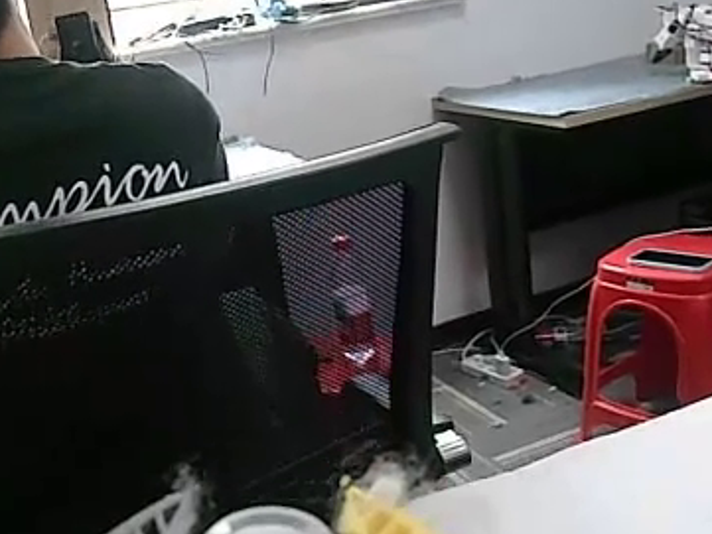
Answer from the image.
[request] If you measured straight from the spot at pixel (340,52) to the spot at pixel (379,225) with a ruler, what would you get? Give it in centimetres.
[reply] About 157.7 centimetres
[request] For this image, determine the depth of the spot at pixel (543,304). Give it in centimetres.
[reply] About 226.6 centimetres
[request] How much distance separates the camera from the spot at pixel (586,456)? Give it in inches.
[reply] About 19.1 inches
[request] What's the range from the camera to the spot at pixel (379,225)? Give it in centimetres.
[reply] About 67.9 centimetres
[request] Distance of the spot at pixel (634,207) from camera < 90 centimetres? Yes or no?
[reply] No
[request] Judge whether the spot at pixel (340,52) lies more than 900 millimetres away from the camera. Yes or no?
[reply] Yes
